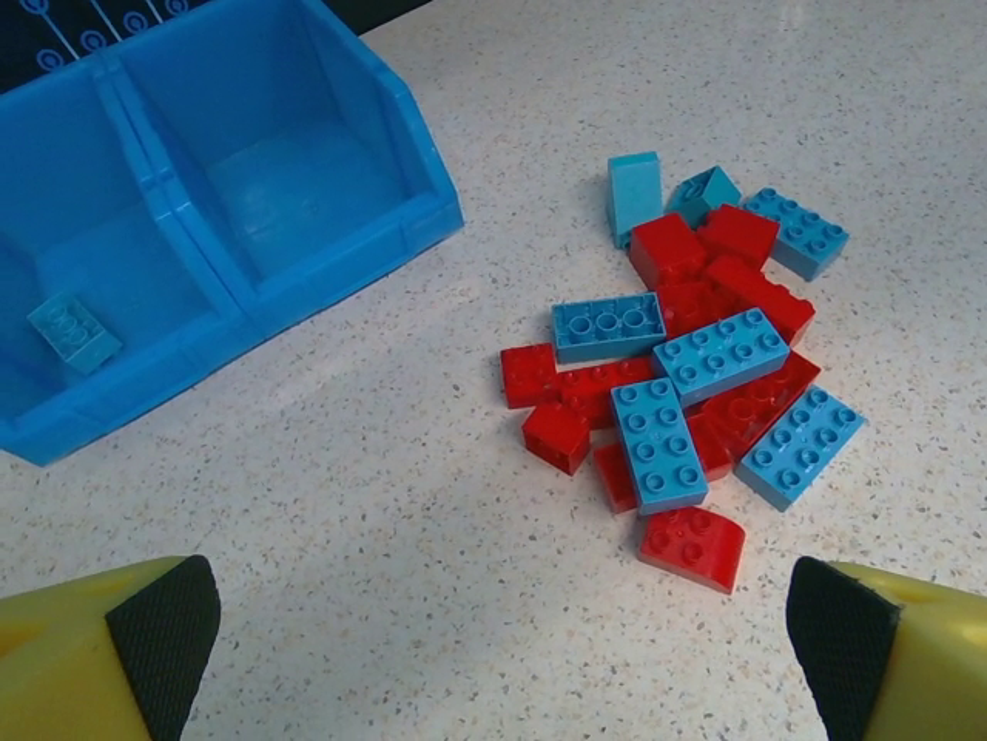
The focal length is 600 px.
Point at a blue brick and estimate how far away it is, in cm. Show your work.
Position in the image: (807, 439)
Edges: (758, 491), (838, 401)
Size in the image = √((838 - 758)² + (491 - 401)²) = 120 px
Actual size ≈ 6.6 cm
Distance from the camera = focal length × actual size / size in the image = 600 × 6.6 / 120 = 33.0 cm
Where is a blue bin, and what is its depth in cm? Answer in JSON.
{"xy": [221, 173], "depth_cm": 50.7}
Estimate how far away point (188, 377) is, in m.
0.377
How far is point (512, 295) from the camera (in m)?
0.407
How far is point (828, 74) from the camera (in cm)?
47.4
